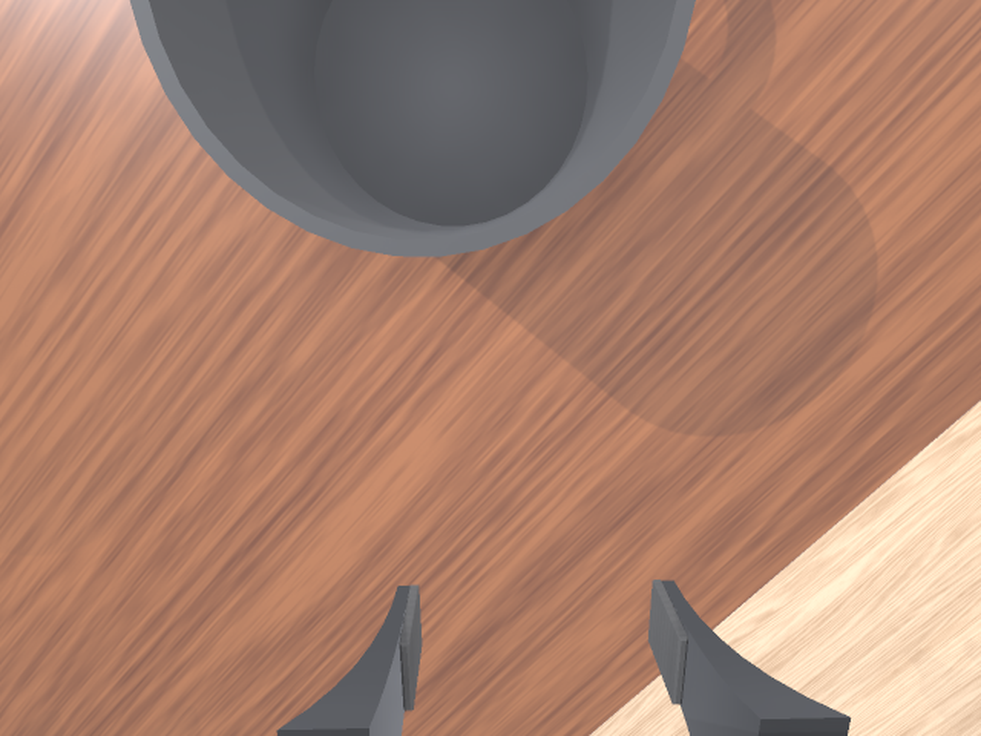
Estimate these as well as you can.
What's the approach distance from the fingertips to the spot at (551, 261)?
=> About 9.7 centimetres.
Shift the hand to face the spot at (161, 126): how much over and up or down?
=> 11.3 centimetres to the left and 10.5 centimetres up to line up with the spot at (161, 126).
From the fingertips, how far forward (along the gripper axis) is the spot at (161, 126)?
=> Roughly 10.0 centimetres.
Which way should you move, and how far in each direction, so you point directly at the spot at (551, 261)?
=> 1.3 centimetres to the right and 6.3 centimetres up.
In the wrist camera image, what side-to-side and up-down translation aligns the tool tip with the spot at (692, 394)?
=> 6.5 centimetres to the right and 1.5 centimetres up, roughly.
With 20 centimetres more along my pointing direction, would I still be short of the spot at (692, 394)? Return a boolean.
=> False
